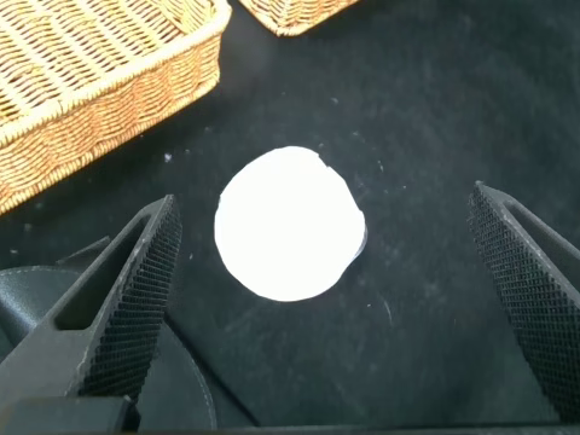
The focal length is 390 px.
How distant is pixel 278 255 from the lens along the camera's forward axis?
265 millimetres

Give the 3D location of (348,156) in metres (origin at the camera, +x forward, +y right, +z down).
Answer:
(0.331, 0.050, -0.052)

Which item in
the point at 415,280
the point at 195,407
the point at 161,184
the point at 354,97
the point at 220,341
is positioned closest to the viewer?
the point at 195,407

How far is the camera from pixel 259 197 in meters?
0.263

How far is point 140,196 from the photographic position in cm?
27.2

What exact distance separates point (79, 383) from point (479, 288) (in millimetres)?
314

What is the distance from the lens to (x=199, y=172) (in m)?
0.291

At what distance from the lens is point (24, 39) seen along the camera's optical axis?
28.7 cm

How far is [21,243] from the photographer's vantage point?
0.242 meters

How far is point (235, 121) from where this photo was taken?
1.035 feet

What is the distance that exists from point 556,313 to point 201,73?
0.277m

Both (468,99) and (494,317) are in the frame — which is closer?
(494,317)

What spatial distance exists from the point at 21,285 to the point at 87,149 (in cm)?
9.9

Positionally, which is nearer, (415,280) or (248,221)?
(248,221)

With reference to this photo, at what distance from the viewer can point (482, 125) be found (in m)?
0.388

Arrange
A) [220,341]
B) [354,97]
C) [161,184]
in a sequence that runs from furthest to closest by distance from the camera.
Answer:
[354,97]
[161,184]
[220,341]

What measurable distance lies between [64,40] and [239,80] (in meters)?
0.136

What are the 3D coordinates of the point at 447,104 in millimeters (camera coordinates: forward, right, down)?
(386, 157, -113)

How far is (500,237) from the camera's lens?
0.338 feet

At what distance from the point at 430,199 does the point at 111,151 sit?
25.7 cm

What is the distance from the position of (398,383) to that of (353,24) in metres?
0.337

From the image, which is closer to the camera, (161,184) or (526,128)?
(161,184)

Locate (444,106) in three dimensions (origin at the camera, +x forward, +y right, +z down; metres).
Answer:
(0.384, 0.153, -0.109)
